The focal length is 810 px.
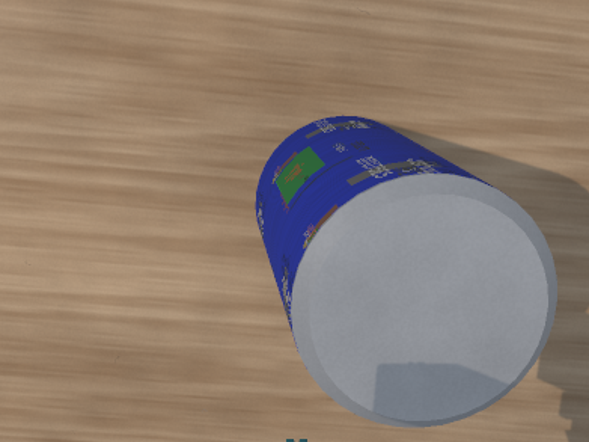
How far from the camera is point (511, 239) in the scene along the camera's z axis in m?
0.196

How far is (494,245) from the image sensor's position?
196 millimetres

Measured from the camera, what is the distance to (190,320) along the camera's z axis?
32.0 cm

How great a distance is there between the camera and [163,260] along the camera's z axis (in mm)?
312

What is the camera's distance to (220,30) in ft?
0.964

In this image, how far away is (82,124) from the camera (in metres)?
0.296

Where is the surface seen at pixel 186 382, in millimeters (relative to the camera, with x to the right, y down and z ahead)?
(-44, 66, 326)

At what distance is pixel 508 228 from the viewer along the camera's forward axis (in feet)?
0.640

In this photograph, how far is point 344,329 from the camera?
19.6 cm

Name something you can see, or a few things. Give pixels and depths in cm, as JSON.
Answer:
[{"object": "can", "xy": [402, 273], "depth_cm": 19.5}]

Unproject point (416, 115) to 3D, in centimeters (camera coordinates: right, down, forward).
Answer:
(4.6, -4.0, 31.1)
